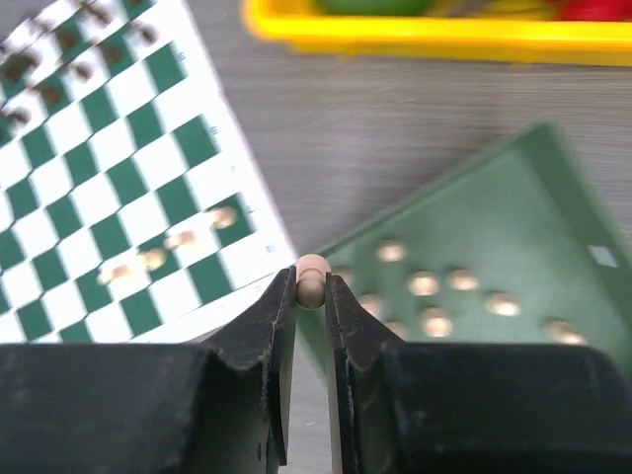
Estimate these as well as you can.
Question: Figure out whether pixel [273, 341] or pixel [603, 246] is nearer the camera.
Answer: Pixel [273, 341]

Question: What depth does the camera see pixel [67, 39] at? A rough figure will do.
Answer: About 35 cm

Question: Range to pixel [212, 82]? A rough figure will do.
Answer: About 32 cm

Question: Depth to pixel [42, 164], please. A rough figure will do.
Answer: About 36 cm

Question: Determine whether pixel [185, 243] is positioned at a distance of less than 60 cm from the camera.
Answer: Yes

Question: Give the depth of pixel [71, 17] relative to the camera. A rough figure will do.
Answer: About 35 cm

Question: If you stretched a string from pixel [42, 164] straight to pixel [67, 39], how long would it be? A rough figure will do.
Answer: About 12 cm

